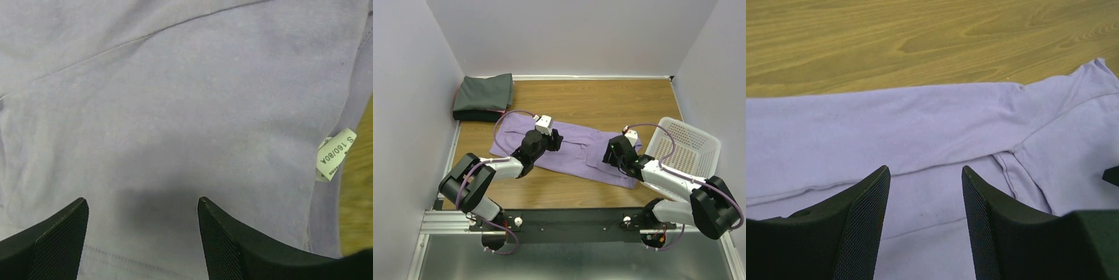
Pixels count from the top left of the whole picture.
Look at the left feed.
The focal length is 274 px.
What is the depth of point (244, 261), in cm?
7.6
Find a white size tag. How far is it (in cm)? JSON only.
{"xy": [335, 153], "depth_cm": 15.0}
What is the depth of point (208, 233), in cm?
12.7
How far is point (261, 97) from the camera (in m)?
0.154
